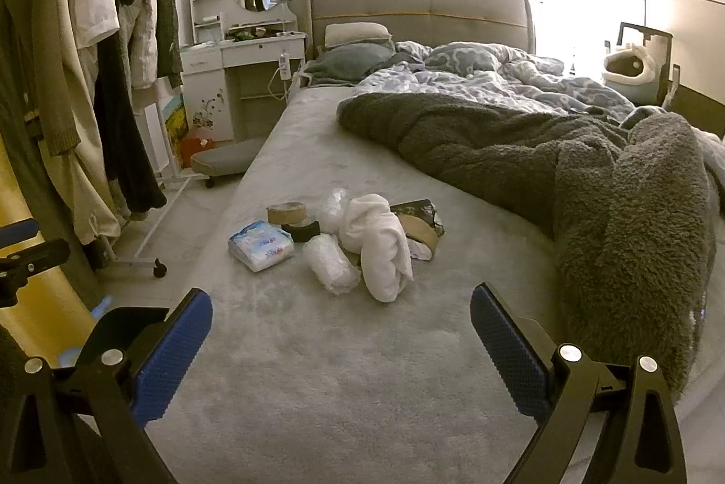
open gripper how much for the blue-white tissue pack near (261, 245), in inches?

2.5 inches

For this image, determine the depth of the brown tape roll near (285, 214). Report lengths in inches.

14.8 inches

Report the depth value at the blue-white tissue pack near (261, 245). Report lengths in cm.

33.8 centimetres

